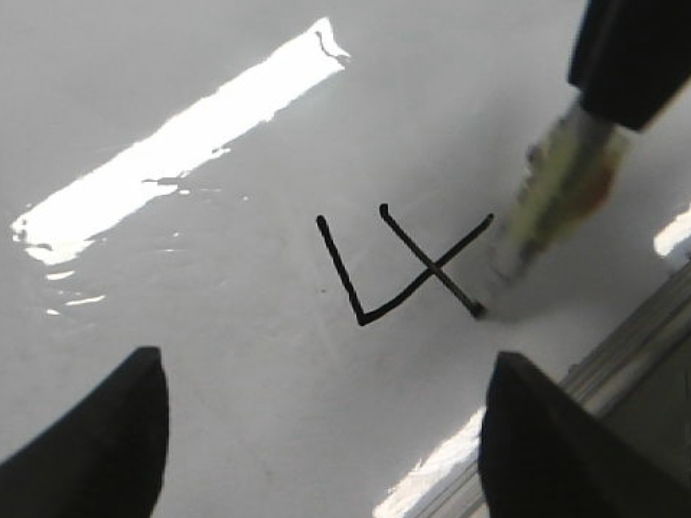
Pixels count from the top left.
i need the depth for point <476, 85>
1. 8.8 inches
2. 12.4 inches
2. 12.4 inches
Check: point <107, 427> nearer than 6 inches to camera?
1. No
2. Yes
2. Yes
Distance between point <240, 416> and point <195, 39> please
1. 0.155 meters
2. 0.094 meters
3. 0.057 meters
1. 0.155 meters
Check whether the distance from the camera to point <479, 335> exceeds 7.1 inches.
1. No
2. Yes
2. Yes
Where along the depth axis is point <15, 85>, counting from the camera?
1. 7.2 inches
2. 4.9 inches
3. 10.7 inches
3. 10.7 inches
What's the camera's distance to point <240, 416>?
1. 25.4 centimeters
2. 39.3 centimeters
1. 25.4 centimeters
